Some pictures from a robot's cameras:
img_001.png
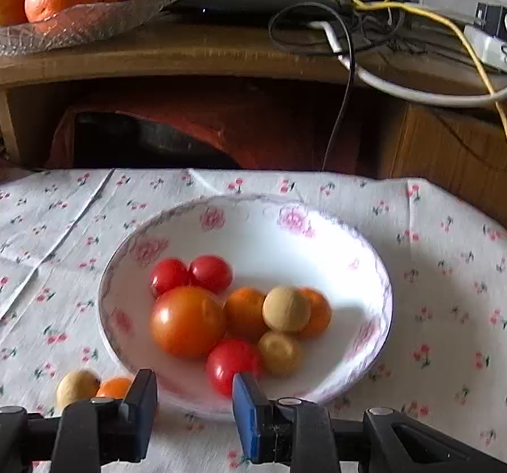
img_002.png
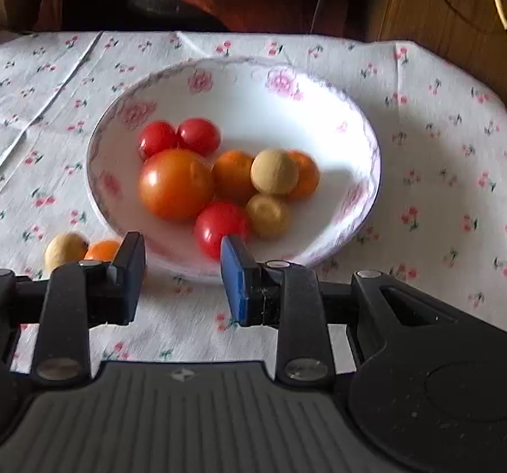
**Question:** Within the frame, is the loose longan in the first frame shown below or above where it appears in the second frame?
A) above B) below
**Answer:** B

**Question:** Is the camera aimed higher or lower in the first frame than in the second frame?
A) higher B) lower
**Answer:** A

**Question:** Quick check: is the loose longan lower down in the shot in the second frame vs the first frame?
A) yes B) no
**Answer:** B

